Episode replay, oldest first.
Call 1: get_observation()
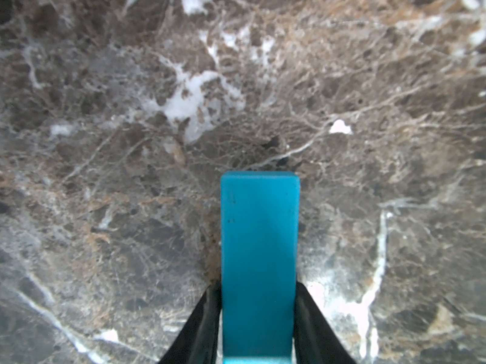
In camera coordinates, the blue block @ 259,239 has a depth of 3.0 in.
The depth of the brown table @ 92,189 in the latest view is 3.7 in.
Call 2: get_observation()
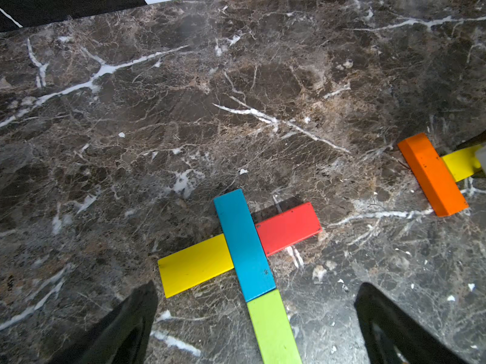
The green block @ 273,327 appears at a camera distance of 6.7 in.
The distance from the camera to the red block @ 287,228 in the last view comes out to 7.6 in.
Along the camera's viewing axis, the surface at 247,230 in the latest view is 7.5 in out.
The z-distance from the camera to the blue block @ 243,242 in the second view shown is 7.4 in.
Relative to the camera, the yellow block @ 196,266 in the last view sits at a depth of 7.1 in.
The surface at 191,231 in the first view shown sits 3.7 in from the camera.
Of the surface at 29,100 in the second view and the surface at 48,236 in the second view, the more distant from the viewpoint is the surface at 29,100 in the second view.
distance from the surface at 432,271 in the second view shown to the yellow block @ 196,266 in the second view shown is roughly 9.3 in
